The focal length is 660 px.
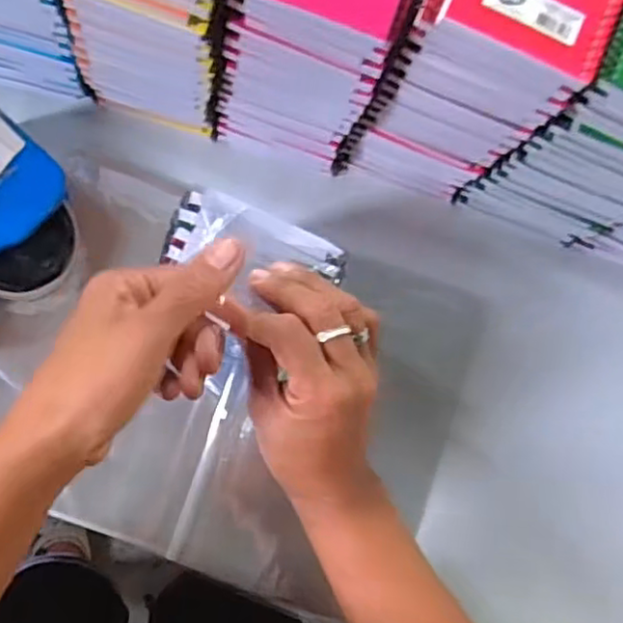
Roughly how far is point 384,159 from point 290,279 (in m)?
0.214

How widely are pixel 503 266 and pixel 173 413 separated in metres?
0.281

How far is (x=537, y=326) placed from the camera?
0.556 m

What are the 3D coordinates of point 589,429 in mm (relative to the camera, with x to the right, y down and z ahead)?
(205, 95, 549)

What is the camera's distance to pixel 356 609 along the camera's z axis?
0.338 metres

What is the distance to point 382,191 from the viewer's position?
0.537m

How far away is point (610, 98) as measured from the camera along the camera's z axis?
39.8cm

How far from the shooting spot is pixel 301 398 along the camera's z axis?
0.319 m

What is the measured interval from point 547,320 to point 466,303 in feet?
0.230

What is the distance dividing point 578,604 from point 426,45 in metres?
0.408

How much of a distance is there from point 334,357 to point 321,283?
42mm

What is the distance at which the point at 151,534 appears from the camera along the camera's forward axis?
1.473ft

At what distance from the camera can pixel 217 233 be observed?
14.18 inches

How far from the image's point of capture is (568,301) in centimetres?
57.0

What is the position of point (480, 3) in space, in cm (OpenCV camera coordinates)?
(7.8, -15.1, 37.3)

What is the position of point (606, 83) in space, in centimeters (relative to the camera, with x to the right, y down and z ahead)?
(14.3, -11.2, 38.8)

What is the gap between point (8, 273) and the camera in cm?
42.7
